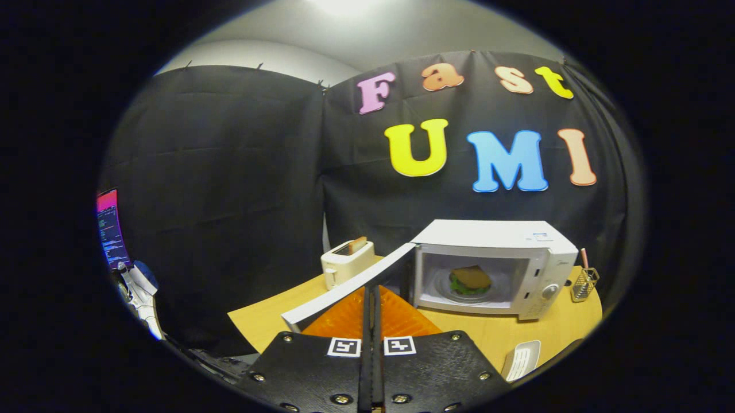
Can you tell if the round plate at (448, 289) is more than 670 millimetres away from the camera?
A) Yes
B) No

B

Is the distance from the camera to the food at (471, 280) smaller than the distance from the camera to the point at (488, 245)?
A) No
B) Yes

A

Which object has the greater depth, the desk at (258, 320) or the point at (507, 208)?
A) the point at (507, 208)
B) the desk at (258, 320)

A

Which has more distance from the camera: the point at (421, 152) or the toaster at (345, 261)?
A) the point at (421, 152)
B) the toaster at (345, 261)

A

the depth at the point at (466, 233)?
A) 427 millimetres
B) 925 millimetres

A

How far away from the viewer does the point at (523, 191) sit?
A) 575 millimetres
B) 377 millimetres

A

